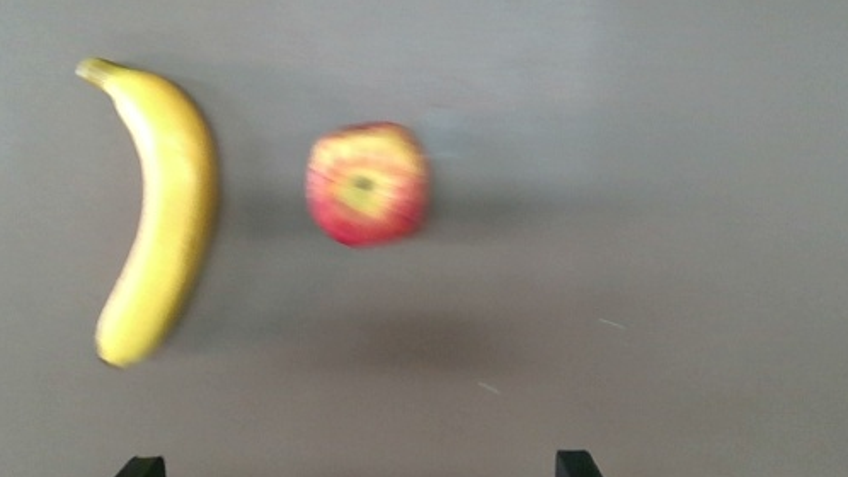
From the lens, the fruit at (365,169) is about 35.1 cm away.
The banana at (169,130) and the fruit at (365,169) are 12.2 cm apart.
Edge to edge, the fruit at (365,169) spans 6.5 cm.
